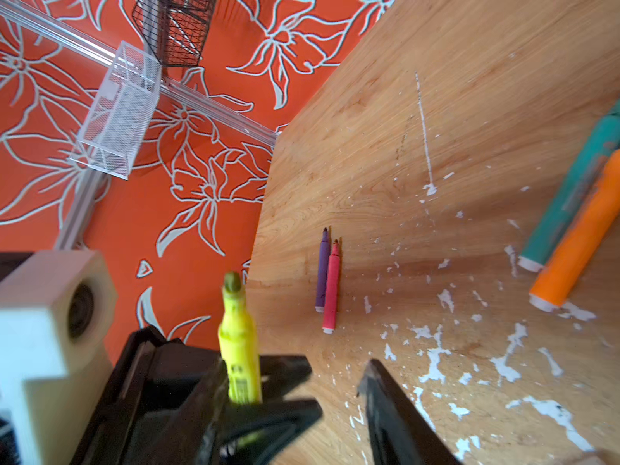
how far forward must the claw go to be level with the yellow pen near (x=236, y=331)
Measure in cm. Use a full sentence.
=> The gripper's remaining advance to be level with the yellow pen near (x=236, y=331) is 0.9 centimetres.
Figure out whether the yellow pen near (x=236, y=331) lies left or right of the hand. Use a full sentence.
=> Relative to my fingers, the yellow pen near (x=236, y=331) is on my left.
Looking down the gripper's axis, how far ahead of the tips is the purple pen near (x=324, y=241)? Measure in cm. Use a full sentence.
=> Along where the gripper points, the separation between its tips and the purple pen near (x=324, y=241) is 29.5 centimetres.
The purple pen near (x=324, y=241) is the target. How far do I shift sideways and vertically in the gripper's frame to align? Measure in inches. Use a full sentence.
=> In the gripper's frame, pointing the fingers straight at the purple pen near (x=324, y=241) calls for a shift of 1.9 inches right and 4.7 inches down.
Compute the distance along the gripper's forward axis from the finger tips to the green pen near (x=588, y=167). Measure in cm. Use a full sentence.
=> Projected onto the approach axis, the distance from the fingertips to the green pen near (x=588, y=167) comes to 9.6 centimetres.
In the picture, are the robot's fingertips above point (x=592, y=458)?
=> Yes.
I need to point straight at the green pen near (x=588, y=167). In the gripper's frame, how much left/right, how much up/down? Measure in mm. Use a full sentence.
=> To line the gripper up with the green pen near (x=588, y=167) in its own frame, it should move 184 millimetres right and 45 millimetres up.
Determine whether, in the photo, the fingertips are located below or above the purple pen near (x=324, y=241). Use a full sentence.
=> In the photo, the fingertips are below the purple pen near (x=324, y=241).
